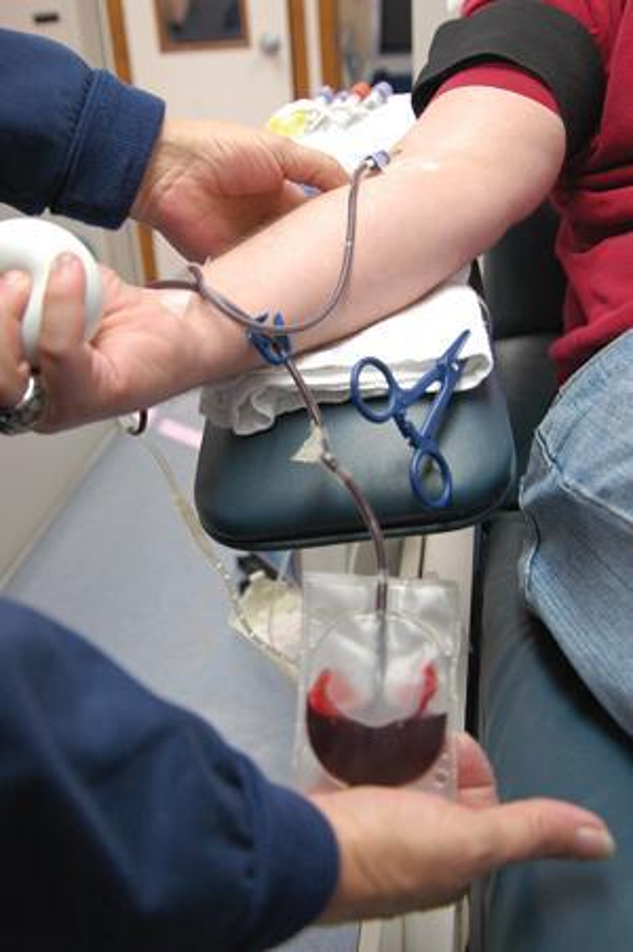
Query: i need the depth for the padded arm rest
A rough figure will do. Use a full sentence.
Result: Looking through the camera, the padded arm rest is about 82 cm away.
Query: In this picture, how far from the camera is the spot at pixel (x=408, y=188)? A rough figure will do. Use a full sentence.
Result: The picture puts the spot at pixel (x=408, y=188) at a depth of 92 cm.
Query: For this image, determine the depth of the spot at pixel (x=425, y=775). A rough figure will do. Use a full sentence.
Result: The spot at pixel (x=425, y=775) sits 73 cm from the camera.
